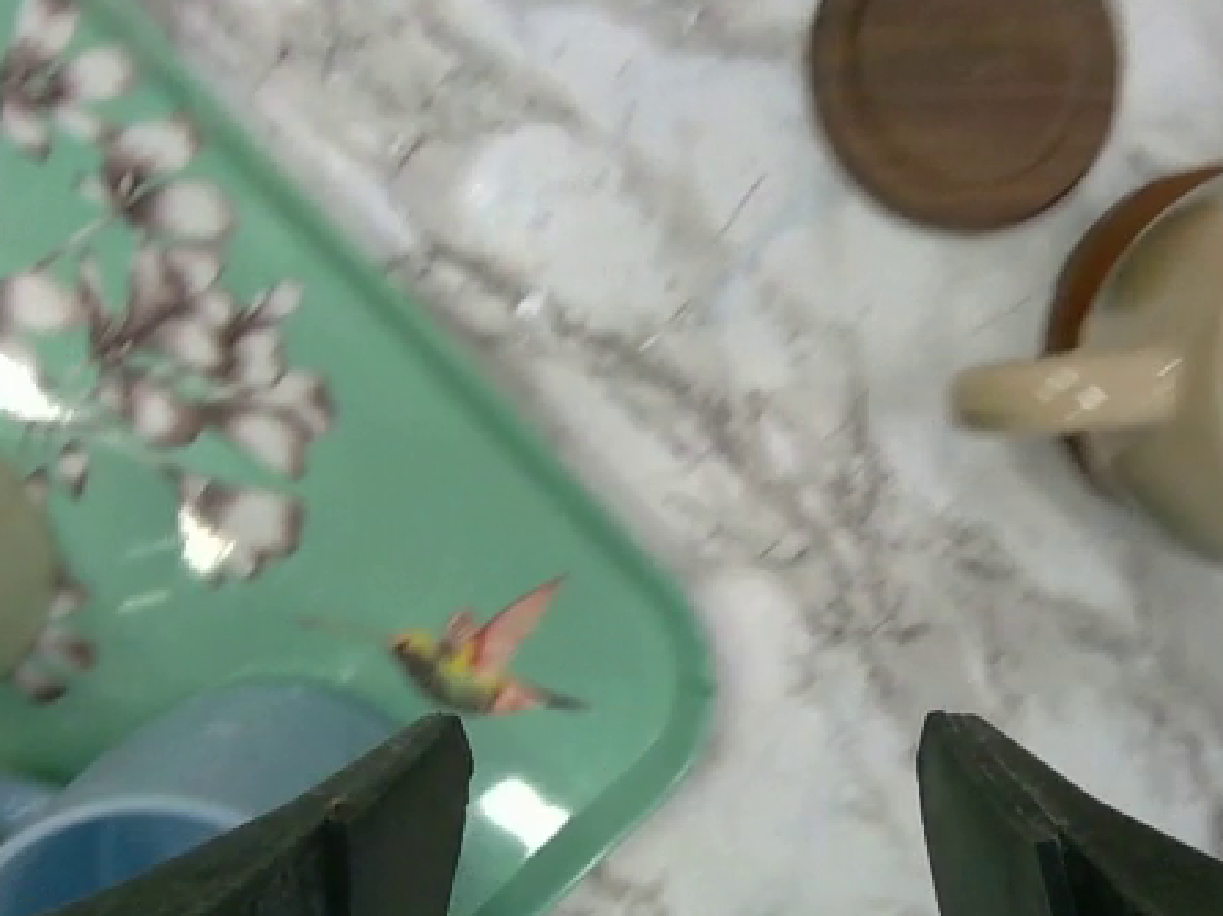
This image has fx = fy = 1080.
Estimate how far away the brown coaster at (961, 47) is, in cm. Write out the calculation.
Physical span ≈ 8.7 cm
Opposite edges: (813, 83), (1114, 83)
Apparent span = 1114 - 813 = 301 px
Depth = focal length × physical span / apparent span = 1080 × 8.7 / 301 = 31.2 cm
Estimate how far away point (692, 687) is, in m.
0.312
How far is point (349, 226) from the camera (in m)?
0.296
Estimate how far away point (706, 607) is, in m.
0.321
